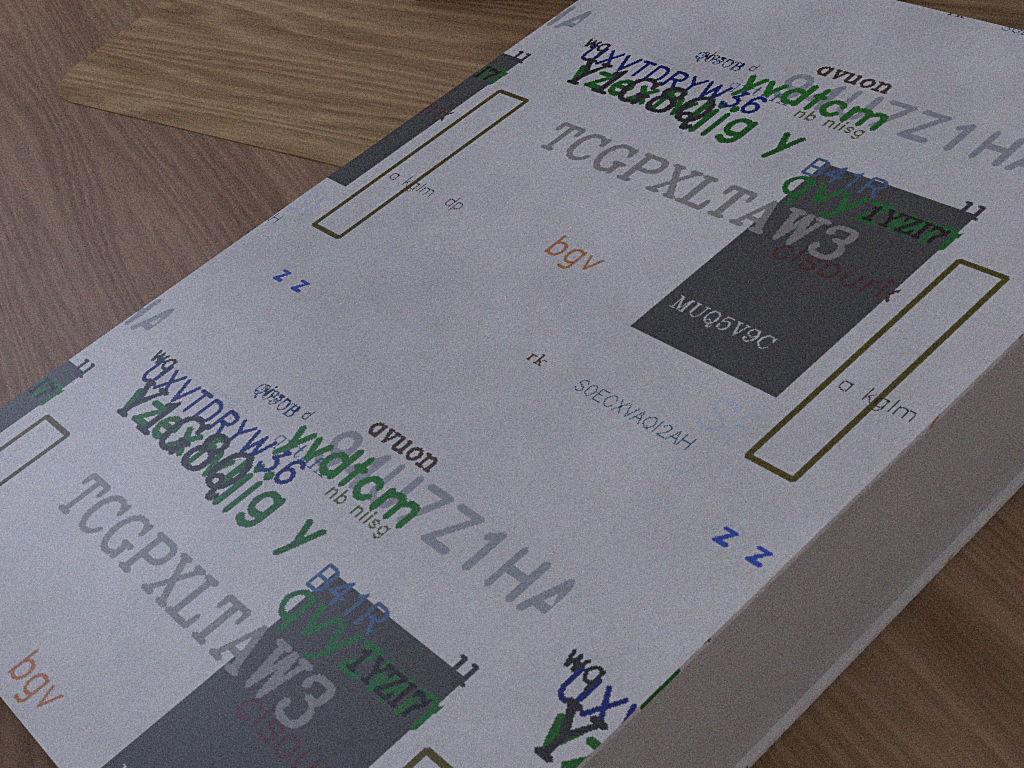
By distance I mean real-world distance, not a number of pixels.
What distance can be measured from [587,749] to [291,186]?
0.768 feet

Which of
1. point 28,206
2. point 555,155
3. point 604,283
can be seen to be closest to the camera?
point 604,283

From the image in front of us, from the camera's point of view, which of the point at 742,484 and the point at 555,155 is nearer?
the point at 742,484

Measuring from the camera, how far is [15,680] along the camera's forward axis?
24.5cm

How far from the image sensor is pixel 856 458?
23.2 centimetres

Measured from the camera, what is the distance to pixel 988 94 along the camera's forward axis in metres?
0.292

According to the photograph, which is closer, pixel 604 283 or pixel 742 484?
pixel 742 484

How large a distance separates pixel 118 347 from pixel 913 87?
17.0cm

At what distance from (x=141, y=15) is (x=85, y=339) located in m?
0.179

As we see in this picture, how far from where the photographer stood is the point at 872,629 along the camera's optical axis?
0.248m

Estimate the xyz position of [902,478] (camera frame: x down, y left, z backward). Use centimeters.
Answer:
(1.5, -6.2, -23.7)

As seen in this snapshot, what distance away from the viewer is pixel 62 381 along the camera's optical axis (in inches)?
11.97

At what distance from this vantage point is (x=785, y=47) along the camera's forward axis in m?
0.323

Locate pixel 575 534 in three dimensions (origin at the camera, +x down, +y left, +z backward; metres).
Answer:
(0.024, -0.010, -0.236)

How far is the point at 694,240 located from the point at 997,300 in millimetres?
59

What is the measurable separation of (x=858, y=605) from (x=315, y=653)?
8.8 cm

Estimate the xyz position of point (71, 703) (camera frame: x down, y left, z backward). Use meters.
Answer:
(0.051, 0.070, -0.238)

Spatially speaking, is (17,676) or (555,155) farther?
(555,155)

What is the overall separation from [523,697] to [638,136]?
0.460 ft

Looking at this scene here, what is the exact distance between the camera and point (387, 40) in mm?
450

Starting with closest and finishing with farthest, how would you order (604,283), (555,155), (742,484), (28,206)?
(742,484) → (604,283) → (555,155) → (28,206)

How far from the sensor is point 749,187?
0.290 metres

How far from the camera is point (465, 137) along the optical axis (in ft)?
1.087
